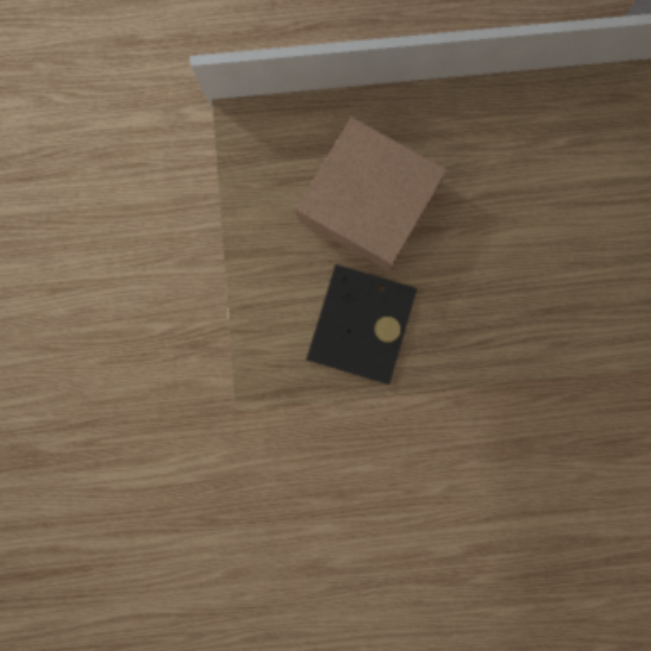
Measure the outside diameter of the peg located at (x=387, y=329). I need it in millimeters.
51 mm

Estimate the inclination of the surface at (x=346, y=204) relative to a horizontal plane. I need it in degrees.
0 deg

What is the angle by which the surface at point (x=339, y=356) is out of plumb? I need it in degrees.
90 deg

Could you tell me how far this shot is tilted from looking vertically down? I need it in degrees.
7 deg

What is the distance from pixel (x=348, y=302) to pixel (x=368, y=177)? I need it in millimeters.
253 mm

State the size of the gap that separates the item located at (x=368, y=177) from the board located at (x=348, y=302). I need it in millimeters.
19 mm

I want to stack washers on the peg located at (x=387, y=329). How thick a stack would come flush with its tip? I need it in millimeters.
9 mm

